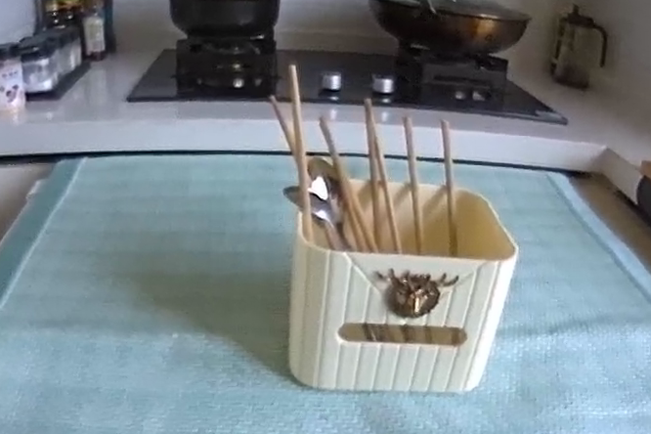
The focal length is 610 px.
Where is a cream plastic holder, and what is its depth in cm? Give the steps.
Position in the image: (374, 319)
Edges: (292, 285), (508, 290)
Size in the image = √((508 − 292)² + (290 − 285)²) = 216 px
Physical size ≈ 15.9 cm
Distance = focal length × physical size ÷ size in the image = 610 × 15.9 ÷ 216 = 44.9 cm
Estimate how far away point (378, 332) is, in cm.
43.9
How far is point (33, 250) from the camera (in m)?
0.652
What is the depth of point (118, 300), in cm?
57.3
